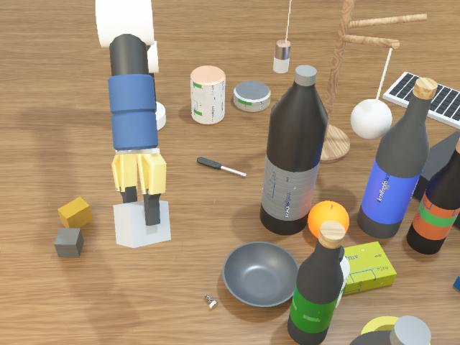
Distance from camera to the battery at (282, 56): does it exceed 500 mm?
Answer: yes
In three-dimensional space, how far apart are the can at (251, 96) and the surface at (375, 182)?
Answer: roughly 408 mm
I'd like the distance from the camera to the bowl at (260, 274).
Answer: roughly 825 mm
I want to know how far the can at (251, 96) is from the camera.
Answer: roughly 1135 mm
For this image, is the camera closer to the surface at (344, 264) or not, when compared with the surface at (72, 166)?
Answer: yes
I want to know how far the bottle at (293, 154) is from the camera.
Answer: roughly 760 mm
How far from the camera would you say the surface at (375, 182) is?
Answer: roughly 826 mm
